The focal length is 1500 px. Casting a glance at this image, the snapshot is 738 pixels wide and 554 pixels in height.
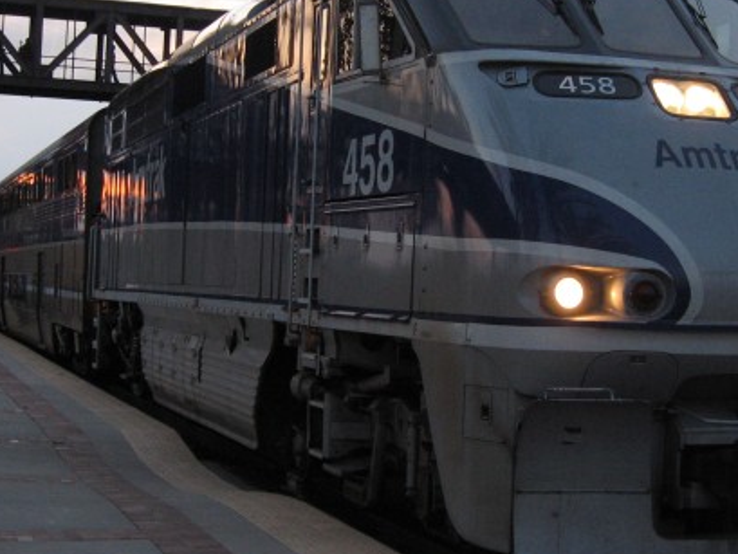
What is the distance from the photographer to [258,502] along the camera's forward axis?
33.2 feet

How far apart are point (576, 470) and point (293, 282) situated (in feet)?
10.5

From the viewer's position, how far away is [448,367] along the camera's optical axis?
7256mm

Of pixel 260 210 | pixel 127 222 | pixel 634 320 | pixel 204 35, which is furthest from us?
pixel 127 222

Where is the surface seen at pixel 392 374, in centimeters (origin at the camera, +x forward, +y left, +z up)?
(832, -13, -54)

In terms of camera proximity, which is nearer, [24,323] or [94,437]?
[94,437]

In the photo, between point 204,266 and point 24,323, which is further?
point 24,323

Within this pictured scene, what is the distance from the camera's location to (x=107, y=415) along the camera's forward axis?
1577 centimetres

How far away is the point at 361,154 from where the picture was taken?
8.52 metres

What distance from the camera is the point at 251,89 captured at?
11156mm

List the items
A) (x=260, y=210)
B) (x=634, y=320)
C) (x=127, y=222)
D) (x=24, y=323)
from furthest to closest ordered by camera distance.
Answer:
(x=24, y=323) → (x=127, y=222) → (x=260, y=210) → (x=634, y=320)

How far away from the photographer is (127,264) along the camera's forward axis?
1603cm

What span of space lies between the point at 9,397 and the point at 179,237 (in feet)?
17.8

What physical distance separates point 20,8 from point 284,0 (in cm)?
4749

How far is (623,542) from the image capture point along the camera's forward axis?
688 centimetres

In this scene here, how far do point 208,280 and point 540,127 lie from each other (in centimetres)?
544

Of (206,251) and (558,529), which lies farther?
(206,251)

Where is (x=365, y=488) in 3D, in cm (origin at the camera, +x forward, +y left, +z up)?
(896, 2, -125)

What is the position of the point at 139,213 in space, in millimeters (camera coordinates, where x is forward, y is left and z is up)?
(15435, 2321, 646)

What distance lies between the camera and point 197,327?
12589mm

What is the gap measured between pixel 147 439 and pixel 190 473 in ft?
6.52

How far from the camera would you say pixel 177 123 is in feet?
45.2

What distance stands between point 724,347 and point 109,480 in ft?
18.6
